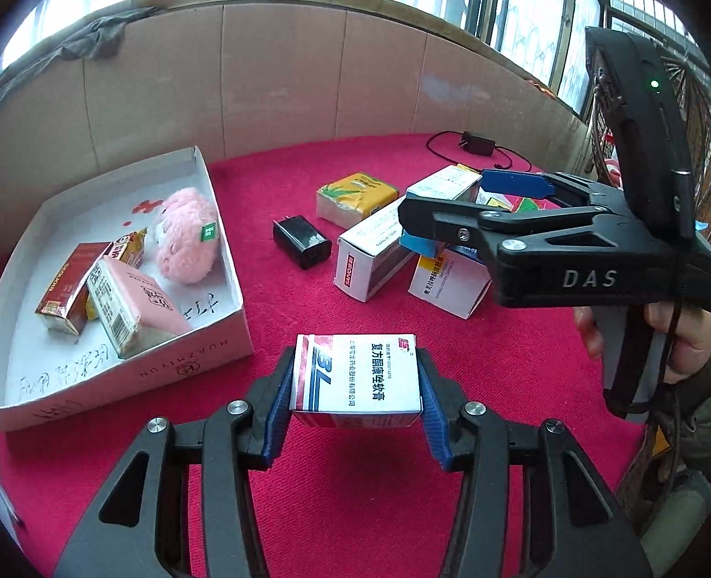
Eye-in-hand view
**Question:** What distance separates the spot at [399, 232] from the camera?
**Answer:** 18.6 cm

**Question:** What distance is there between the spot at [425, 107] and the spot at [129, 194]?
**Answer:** 58.8 cm

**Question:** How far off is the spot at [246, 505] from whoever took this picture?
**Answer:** 4.5 cm

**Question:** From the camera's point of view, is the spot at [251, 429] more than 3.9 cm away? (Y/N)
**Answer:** Y

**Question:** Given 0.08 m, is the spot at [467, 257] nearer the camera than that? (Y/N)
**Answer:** N

